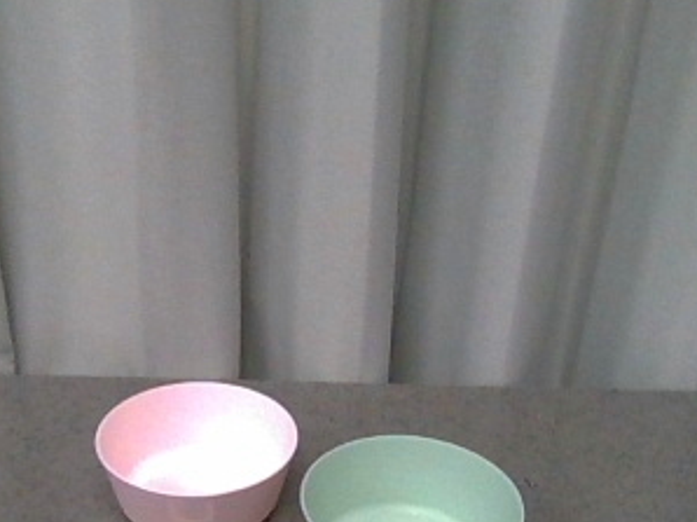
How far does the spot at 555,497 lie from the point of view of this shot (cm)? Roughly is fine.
Close to 58 cm.
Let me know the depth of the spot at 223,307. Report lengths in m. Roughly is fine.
Looks like 0.68 m.
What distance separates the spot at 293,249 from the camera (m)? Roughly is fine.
Close to 0.68 m.
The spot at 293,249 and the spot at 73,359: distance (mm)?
About 189 mm.
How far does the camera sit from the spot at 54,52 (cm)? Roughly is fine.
Around 60 cm.
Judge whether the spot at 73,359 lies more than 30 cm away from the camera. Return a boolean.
True
